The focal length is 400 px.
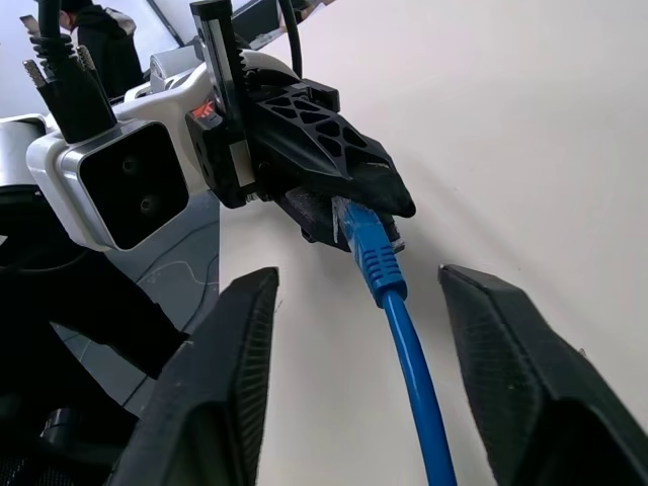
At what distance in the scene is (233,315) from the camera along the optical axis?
0.236 feet

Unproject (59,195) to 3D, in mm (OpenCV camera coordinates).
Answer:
(-95, -17, 144)

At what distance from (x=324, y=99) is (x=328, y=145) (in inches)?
2.11

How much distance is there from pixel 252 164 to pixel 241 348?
112 millimetres

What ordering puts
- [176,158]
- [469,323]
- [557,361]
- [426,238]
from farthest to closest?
1. [426,238]
2. [176,158]
3. [469,323]
4. [557,361]

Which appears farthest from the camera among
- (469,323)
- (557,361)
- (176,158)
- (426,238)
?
(426,238)

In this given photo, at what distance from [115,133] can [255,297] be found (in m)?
0.109

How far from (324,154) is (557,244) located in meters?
0.123

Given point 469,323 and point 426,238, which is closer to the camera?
point 469,323

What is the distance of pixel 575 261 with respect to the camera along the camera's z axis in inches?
6.68

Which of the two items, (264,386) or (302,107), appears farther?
(302,107)

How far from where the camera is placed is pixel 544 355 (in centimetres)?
6.1

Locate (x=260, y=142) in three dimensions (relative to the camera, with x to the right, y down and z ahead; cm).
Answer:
(-2.1, -3.7, 14.5)

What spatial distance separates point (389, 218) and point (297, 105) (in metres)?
0.058

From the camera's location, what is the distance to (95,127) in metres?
0.144

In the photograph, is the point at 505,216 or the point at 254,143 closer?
the point at 254,143

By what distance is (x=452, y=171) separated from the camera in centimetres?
24.2

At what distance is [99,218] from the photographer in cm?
14.6

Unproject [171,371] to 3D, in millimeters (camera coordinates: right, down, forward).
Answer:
(-23, 20, 62)

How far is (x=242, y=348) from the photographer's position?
6.4cm

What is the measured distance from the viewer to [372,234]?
0.116 m

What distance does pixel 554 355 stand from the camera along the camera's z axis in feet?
0.201

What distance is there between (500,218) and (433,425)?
14.7cm
